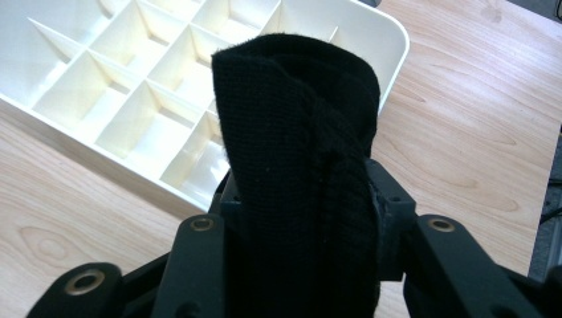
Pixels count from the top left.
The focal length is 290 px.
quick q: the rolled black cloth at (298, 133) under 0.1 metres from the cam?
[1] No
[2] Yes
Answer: [2] Yes
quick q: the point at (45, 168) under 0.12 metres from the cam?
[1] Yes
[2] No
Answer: [2] No
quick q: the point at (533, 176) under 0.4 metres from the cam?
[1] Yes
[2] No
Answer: [1] Yes
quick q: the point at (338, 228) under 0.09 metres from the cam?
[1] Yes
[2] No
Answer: [1] Yes
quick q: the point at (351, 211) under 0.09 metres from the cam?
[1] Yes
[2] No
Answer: [1] Yes
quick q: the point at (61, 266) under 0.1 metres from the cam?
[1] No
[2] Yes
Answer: [1] No
